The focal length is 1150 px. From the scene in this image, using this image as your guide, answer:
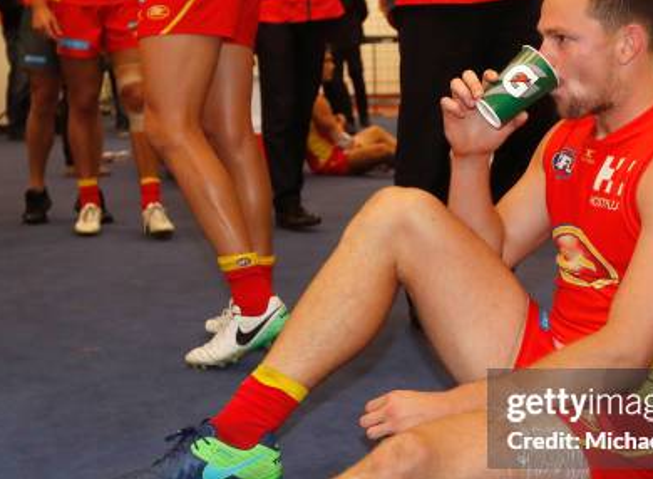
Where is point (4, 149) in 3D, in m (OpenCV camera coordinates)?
(-2.56, -0.71, 9.38)

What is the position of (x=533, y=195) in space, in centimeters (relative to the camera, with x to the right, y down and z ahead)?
(39, -8, 218)

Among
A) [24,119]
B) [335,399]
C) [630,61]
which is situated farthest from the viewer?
[24,119]

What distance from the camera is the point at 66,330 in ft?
10.7

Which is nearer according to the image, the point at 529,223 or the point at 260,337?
the point at 529,223

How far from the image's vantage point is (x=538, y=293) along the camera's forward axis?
139 inches

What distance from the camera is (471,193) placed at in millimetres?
2117

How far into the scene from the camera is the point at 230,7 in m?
2.80

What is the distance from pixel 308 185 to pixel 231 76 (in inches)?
142

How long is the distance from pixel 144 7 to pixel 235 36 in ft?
0.80

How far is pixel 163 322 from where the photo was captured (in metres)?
3.31

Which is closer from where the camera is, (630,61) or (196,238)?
(630,61)

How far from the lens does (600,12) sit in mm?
1853

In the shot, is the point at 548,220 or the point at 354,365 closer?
the point at 548,220

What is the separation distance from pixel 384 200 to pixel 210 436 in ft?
1.64

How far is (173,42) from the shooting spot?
2.75 meters

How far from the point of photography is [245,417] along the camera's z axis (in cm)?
194

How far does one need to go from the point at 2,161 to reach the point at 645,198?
23.7 ft

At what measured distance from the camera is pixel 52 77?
16.5 ft

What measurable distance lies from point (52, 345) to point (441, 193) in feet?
3.62

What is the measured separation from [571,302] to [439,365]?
81cm

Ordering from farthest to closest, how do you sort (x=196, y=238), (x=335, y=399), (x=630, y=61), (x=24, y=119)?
(x=24, y=119) > (x=196, y=238) > (x=335, y=399) > (x=630, y=61)

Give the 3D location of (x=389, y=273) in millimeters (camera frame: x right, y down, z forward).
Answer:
(107, 59, 1965)
